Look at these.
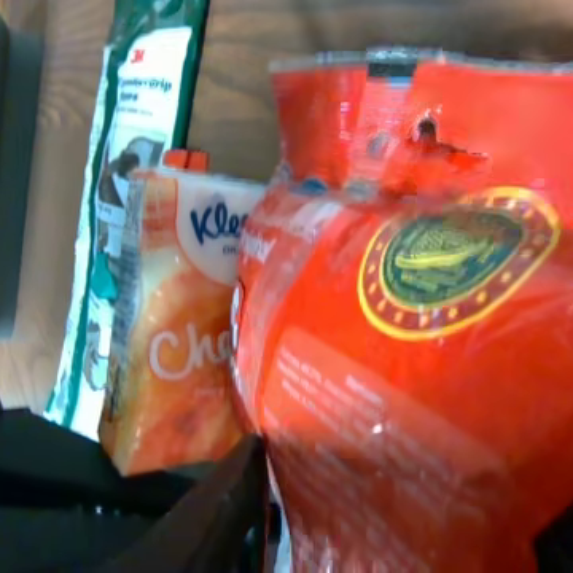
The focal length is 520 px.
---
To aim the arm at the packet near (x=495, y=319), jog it 1.9 centimetres to the right and 3.7 centimetres up.
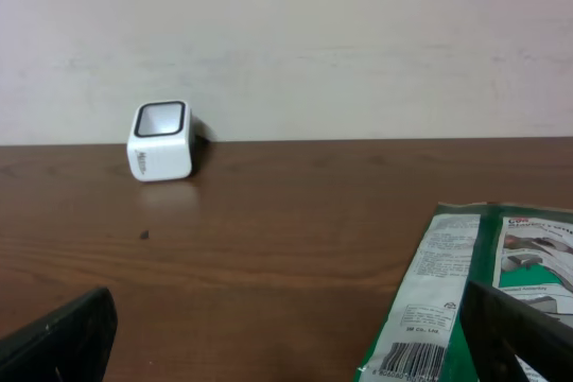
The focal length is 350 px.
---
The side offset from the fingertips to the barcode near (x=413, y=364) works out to 8.3 centimetres to the right.
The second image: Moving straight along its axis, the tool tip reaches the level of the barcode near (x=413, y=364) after 8.0 centimetres.
